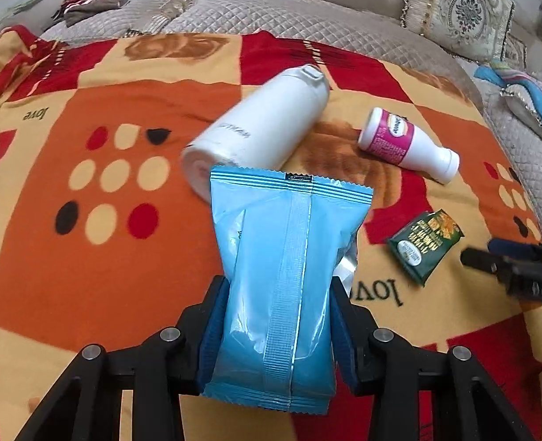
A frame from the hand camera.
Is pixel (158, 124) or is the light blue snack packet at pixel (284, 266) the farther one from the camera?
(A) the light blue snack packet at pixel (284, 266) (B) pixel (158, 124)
(B)
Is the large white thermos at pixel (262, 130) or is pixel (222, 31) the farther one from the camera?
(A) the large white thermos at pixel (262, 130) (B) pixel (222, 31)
(B)
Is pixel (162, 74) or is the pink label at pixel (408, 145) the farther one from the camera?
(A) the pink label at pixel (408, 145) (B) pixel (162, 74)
(B)
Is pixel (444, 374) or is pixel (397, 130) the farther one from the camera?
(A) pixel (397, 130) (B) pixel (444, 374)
(A)
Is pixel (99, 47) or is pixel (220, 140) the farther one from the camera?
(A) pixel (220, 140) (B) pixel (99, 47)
(B)
